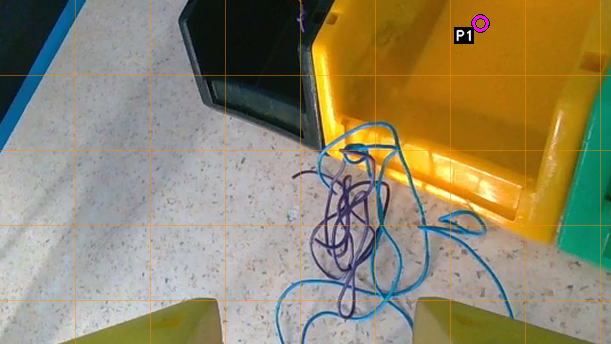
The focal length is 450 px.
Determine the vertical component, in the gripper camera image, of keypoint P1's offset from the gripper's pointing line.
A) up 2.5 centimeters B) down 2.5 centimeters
A) up 2.5 centimeters

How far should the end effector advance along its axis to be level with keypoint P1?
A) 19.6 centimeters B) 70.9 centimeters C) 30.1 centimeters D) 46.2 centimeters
A) 19.6 centimeters

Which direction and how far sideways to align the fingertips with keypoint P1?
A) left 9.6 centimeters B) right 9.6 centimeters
B) right 9.6 centimeters

